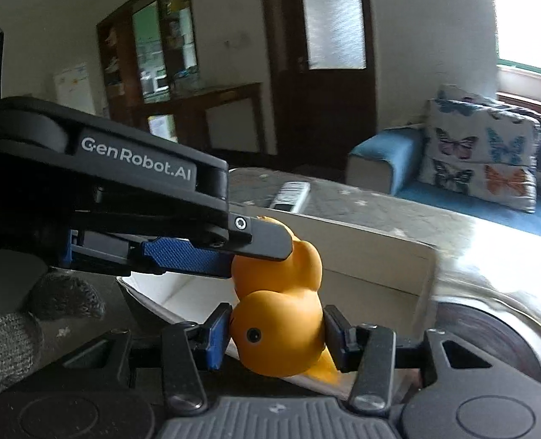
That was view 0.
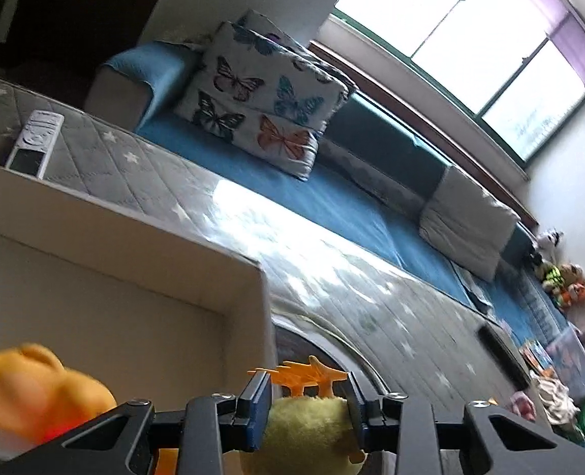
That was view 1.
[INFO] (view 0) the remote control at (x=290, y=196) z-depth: 52.9cm
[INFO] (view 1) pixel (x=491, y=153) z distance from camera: 249.9cm
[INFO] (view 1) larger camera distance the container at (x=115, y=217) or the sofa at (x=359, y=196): the sofa
